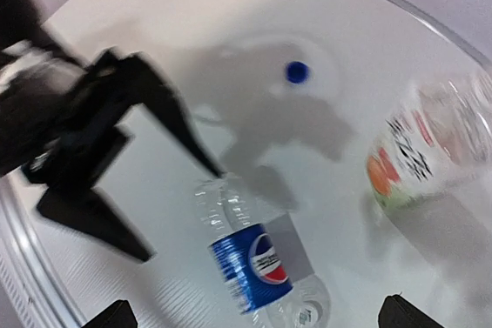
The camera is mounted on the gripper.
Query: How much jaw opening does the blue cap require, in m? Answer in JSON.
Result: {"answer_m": 0.035}
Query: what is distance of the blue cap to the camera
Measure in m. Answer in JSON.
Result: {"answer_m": 0.392}
